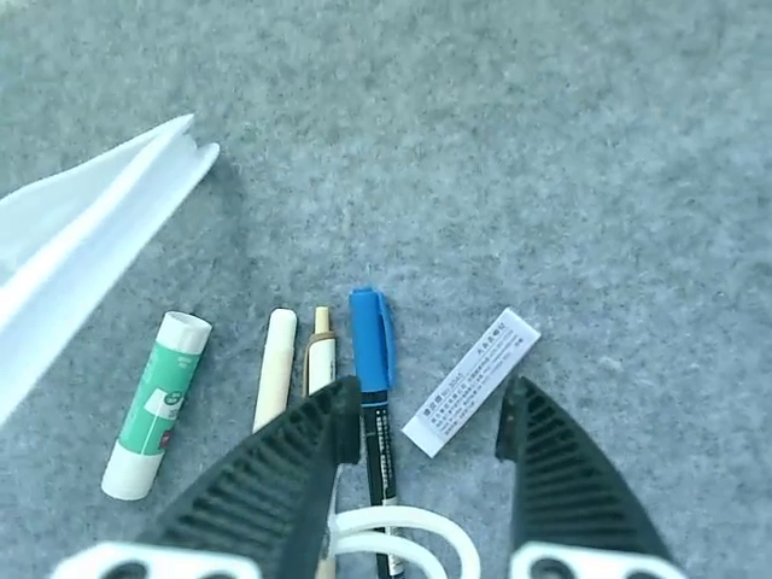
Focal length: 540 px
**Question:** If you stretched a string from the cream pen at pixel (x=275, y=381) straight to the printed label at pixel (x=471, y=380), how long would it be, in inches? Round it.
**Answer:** 3

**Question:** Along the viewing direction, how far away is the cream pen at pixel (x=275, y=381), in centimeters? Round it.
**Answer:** 22

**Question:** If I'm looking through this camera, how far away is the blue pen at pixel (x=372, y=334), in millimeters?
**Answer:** 209

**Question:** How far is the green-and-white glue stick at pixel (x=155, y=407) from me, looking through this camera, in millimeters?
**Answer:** 226

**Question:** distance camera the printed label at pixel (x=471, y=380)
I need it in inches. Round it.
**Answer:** 7

